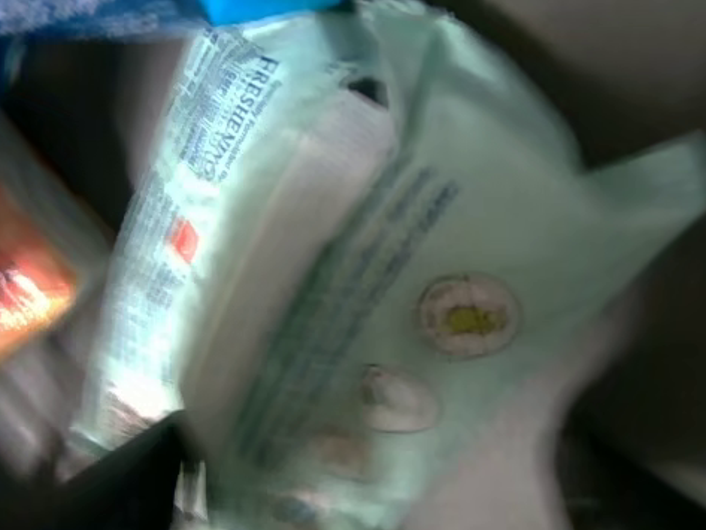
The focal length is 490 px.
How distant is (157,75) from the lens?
0.097 metres

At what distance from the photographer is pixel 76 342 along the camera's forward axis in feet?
0.436

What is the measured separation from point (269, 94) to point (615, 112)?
0.054m

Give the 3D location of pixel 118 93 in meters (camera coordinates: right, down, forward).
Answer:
(-0.049, -0.036, 0.101)

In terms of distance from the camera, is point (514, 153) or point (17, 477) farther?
point (17, 477)

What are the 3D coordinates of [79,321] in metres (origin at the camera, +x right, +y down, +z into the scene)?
(-0.072, 0.015, 0.129)

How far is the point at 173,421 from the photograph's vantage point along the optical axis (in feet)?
0.301

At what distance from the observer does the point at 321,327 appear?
0.089m

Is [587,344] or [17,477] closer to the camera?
[587,344]

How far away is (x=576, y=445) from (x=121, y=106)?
112 mm

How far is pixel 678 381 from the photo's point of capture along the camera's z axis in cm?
8.4

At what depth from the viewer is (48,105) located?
107 mm

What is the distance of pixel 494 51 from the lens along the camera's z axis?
76 mm

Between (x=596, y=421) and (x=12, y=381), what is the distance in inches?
6.19

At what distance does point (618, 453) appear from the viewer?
73 mm

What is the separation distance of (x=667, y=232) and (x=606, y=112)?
21mm

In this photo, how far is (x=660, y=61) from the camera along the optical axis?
0.070 metres

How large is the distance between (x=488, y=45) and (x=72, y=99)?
0.285ft

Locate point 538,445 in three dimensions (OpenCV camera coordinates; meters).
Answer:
(0.037, 0.036, 0.096)

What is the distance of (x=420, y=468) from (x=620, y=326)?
0.047 meters

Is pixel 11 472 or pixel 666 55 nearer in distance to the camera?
pixel 666 55
